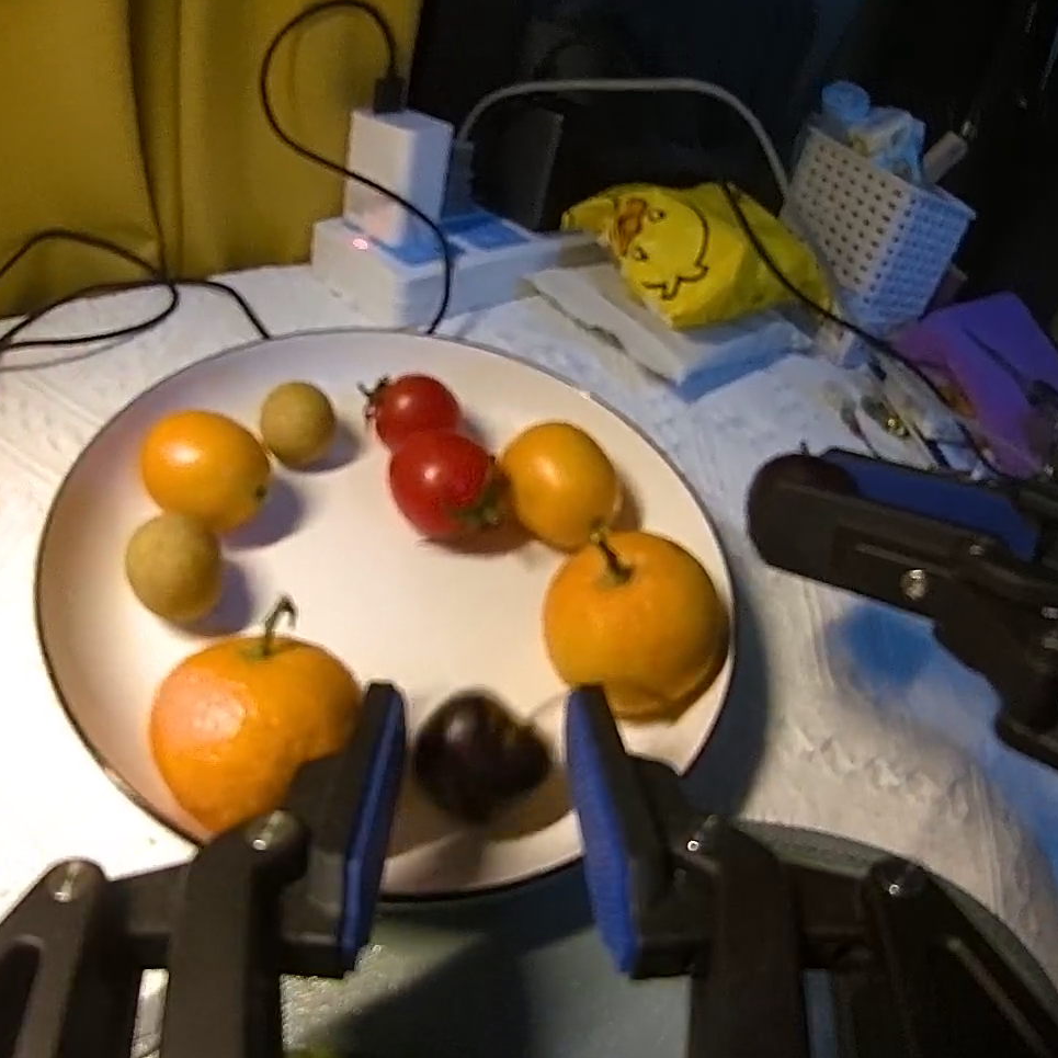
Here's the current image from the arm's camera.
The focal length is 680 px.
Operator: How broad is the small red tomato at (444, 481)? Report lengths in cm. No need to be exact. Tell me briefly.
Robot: 3 cm wide.
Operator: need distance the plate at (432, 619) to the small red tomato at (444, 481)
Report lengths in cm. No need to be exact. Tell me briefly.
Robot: The distance is about 4 cm.
